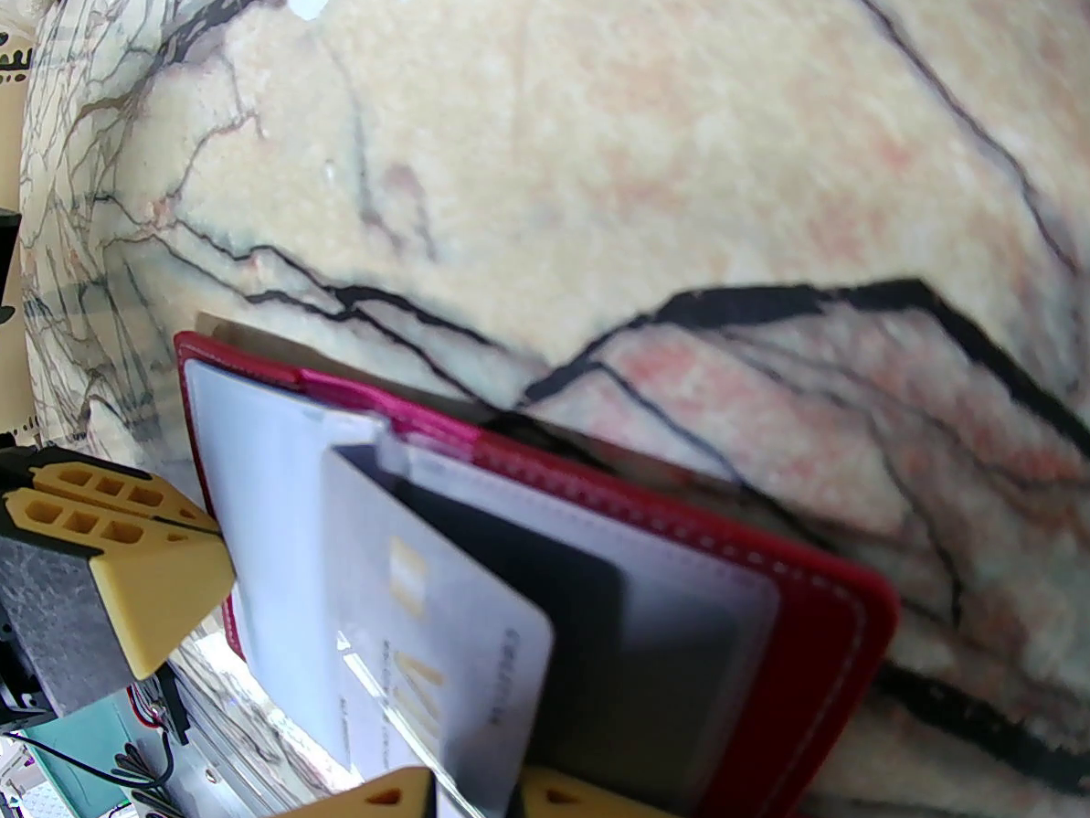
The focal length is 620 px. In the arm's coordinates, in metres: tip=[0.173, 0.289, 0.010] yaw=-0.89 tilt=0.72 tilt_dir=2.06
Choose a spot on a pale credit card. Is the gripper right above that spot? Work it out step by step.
Pale credit card: at (444, 605)
Going straight down, the gripper lands at: (492, 743)
Error right in the picture ≈ -0.006 m
Error up in the picture ≈ 0.027 m
Picture right, in the arm's axes = (cos(yaw), sin(yaw)) = (cos(-0.89), sin(-0.89)) = (0.629, -0.777)
Picture up, in the arm's axes = (-sin(yaw), cos(yaw)) = (0.777, 0.629)
Move = error right × picture right + error up × picture up = -0.006 × (0.629, -0.777) + 0.027 × (0.777, 0.629) = (0.017, 0.022) m
Goal = tip + move = (0.173, 0.289) + (0.017, 0.022) = (0.190, 0.311) m
Length of the move = √(0.017² + 0.022²) = 0.028 m
Lined up (within 0.02 m)? 0.028 ≥ 0.02, so no
